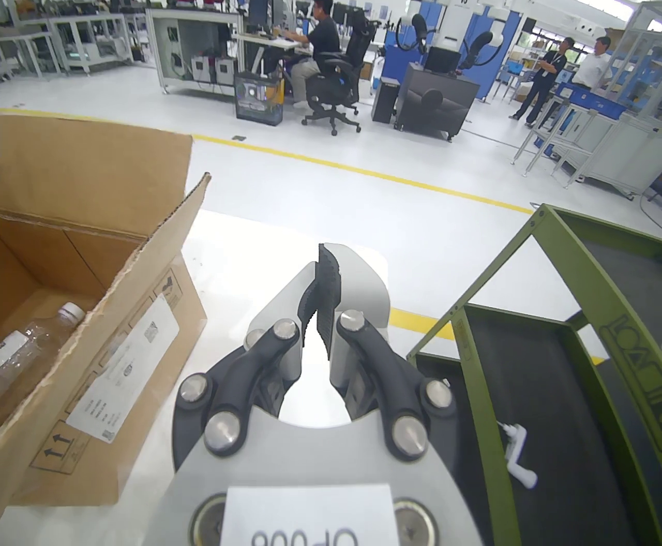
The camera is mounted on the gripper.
Query: the camera and the green cart seen at (517, 269) less than 2 ft apart?
Result: No.
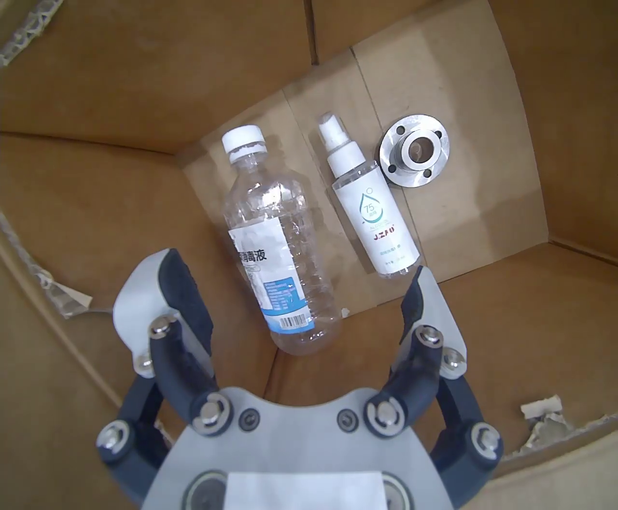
Query: the camera and the white spray bottle seen at (367, 192) less than 0.3 ft apart?
Result: No.
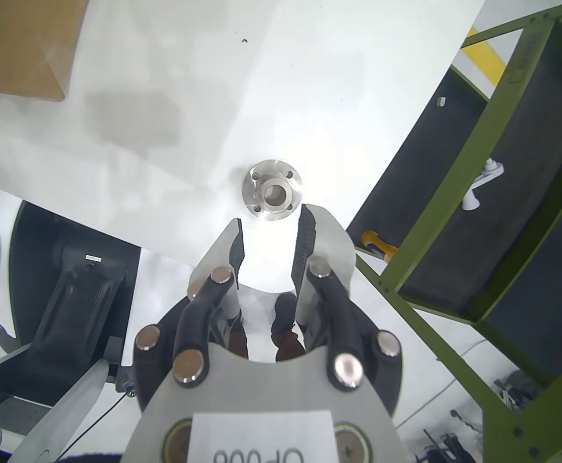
Query: the camera and the flange seen at (271, 190) less than 0.91 ft apart?
Result: Yes.
